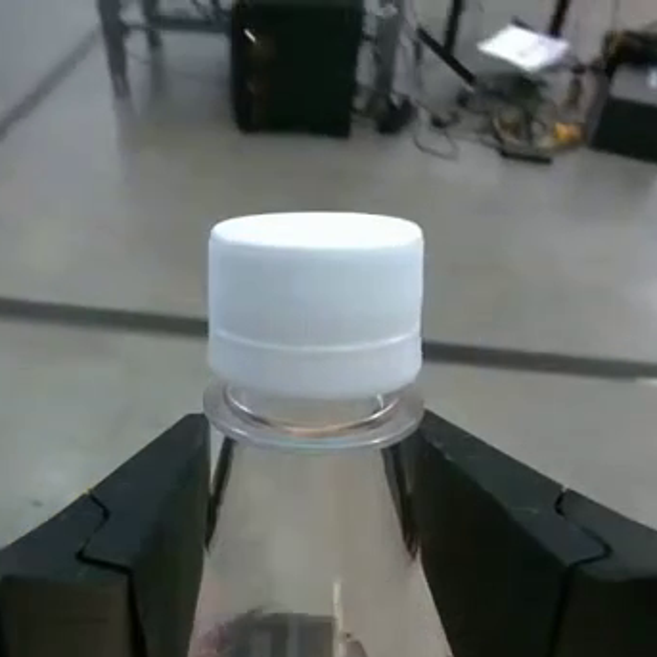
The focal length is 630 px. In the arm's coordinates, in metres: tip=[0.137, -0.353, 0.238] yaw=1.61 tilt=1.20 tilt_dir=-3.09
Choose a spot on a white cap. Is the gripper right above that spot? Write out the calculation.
White cap: pixel (315, 274)
Where the gripper would land: (319, 445)
Gap right in the picture ~ -0.001 m
Gap up in the picture ~ 0.006 m
Picture right, in the arm's axes = (cos(yaw), sin(yaw)) = (cos(1.61), sin(1.61)) = (-0.039, 0.999)
Picture up, in the arm's axes = (-sin(yaw), cos(yaw)) = (-0.999, -0.039)
Move = gap right * picture right + gap up * picture up = -0.001 * (-0.039, 0.999) + 0.006 * (-0.999, -0.039) = (-0.006, -0.001) m
Target = tip + move = (0.137, -0.353) + (-0.006, -0.001) = (0.131, -0.354) m
Distance to move = sqrt((-0.006)**2 + (-0.001)**2) = 0.006 m
Lined up (within 0.02 m)? 0.006 < 0.02, so yes
